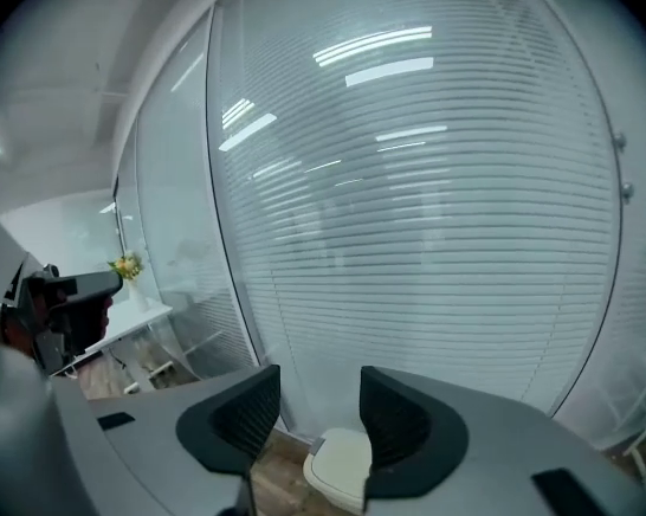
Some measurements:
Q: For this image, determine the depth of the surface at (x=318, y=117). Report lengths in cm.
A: around 31.6 centimetres
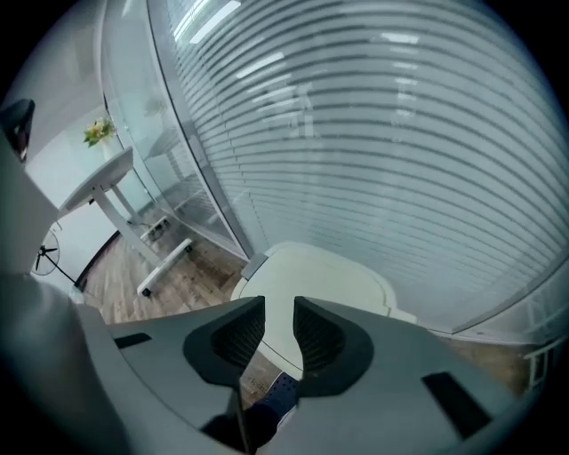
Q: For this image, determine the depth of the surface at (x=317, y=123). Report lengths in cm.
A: around 16.7 centimetres
